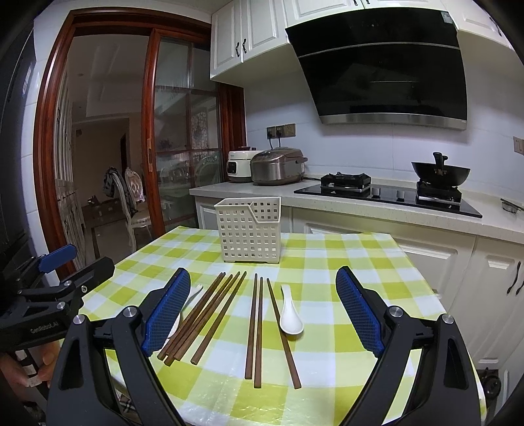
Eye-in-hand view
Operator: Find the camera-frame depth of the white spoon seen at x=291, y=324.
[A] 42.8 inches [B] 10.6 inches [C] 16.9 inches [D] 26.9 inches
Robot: B
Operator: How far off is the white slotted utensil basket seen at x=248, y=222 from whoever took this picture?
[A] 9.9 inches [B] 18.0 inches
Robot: B
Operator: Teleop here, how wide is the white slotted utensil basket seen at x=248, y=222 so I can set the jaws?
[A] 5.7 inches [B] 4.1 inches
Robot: A
